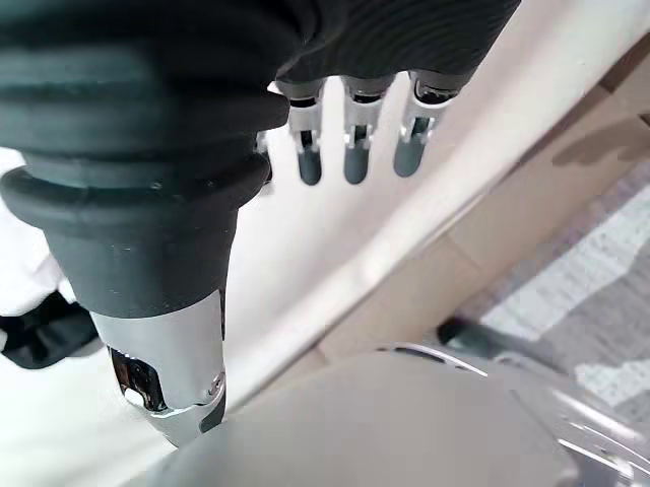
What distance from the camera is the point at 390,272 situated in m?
0.367

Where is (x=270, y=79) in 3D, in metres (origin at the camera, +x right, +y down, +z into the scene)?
(-0.008, -0.035, 0.063)

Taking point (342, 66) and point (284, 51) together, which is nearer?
point (284, 51)

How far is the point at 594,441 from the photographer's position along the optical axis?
0.214 metres

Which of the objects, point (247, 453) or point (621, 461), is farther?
point (621, 461)

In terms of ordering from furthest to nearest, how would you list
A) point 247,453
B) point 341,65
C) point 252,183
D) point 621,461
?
1. point 621,461
2. point 247,453
3. point 341,65
4. point 252,183

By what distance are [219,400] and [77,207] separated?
0.067 metres

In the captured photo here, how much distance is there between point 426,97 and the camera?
130 mm

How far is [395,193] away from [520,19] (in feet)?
0.596

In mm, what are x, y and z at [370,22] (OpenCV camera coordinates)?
(15, -60, 81)

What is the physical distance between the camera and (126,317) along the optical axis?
0.216ft

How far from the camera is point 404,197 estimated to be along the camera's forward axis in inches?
14.26

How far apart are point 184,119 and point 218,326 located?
1.96 inches

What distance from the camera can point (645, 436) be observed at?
19.7 centimetres

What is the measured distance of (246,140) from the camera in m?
0.064

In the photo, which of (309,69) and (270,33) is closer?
(270,33)

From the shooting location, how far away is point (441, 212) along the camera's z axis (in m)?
0.325

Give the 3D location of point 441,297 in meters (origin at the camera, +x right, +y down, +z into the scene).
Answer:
(0.128, 0.038, 0.313)

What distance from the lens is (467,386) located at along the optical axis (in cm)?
19.2

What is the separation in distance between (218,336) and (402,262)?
301 millimetres

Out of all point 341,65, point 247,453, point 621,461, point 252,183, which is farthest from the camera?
point 621,461

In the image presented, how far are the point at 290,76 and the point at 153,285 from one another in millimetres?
76

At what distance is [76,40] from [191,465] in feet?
0.485
